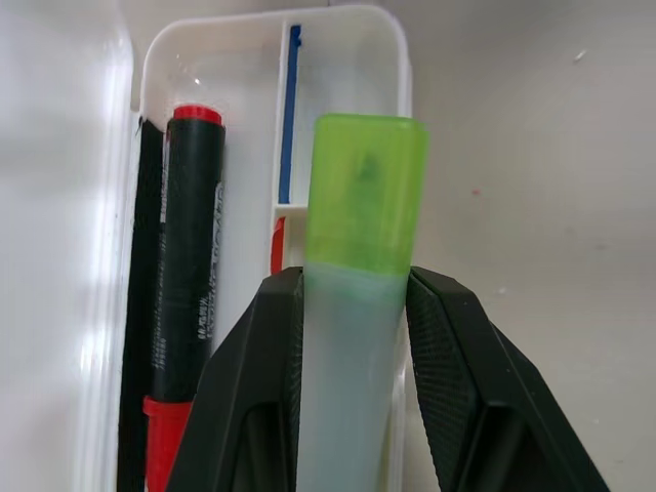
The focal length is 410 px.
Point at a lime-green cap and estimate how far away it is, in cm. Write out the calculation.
Pixel: (367, 158)
Edges: (356, 268), (373, 116)
Size in pixels = sqrt((373 - 356)^2 + (268 - 116)^2) = 153 px
True size ≈ 3.5 cm
Distance = focal length * true size / size in pixels = 410 * 3.5 / 153 = 9.4 cm
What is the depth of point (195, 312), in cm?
13.0
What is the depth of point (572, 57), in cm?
12.7
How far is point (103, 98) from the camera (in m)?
0.137
